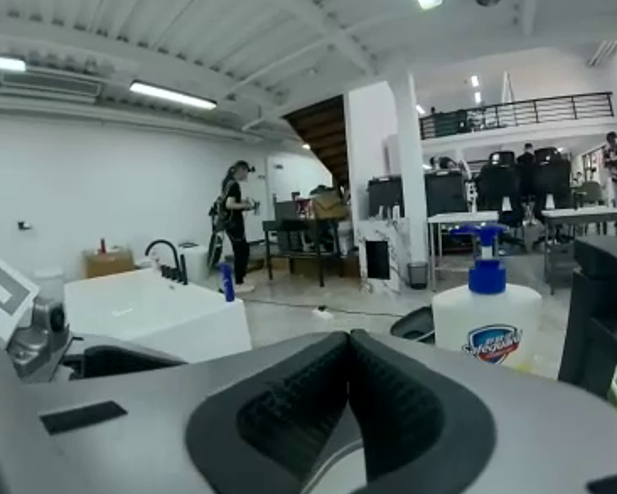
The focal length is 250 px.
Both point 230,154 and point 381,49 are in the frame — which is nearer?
point 381,49

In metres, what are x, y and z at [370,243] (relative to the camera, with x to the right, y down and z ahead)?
(0.698, -0.029, 2.849)

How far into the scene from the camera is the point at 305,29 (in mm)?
2232

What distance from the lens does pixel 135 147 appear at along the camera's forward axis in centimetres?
376.8

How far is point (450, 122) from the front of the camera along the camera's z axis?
6.844m

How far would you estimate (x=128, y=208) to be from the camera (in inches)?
151.64

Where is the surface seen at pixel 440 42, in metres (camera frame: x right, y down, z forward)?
(1.592, -2.511, 2.253)

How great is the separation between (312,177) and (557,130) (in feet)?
24.566

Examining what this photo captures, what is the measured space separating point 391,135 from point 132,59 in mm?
4142

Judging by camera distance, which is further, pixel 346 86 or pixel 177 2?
pixel 346 86

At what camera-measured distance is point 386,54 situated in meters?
2.674

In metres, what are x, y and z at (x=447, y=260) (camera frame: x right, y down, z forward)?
(1.657, 0.204, 2.799)

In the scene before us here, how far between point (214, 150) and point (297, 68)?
2.533 meters

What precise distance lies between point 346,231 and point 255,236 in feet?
7.976

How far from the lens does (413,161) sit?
2795 millimetres

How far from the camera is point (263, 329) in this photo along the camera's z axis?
2500 millimetres

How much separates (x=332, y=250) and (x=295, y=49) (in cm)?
288.3

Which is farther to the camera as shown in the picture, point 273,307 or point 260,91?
point 260,91

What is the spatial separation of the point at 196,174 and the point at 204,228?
1.046 m

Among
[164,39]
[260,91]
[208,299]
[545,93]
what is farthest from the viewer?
[545,93]

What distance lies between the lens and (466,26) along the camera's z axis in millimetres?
1900

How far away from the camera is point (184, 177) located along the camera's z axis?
4490 mm

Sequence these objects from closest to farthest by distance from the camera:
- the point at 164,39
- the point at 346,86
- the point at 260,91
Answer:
1. the point at 164,39
2. the point at 346,86
3. the point at 260,91
